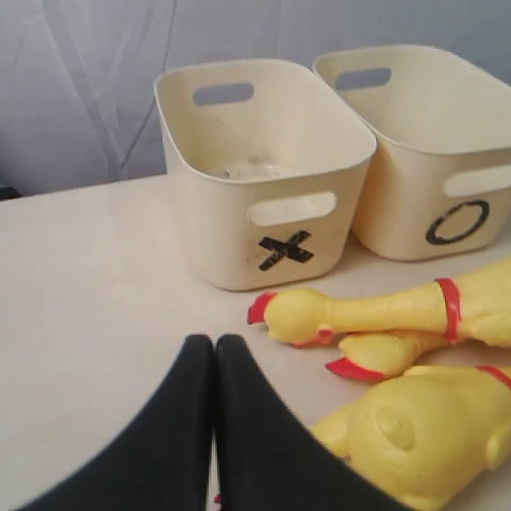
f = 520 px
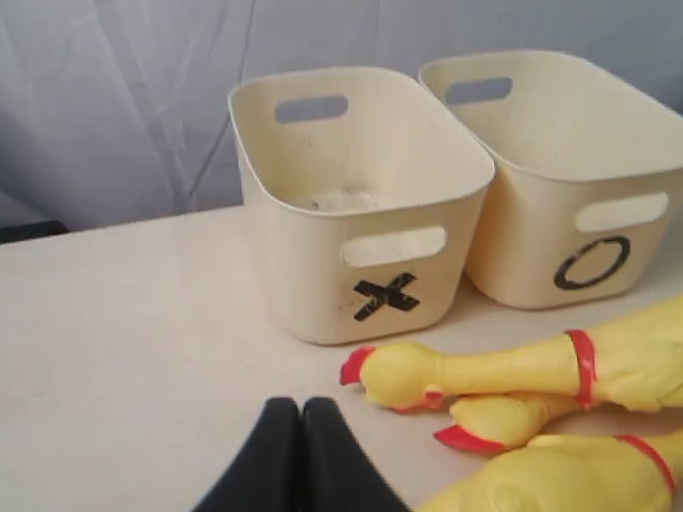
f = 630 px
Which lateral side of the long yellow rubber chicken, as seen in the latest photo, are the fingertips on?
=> left
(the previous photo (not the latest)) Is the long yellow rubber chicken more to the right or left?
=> right
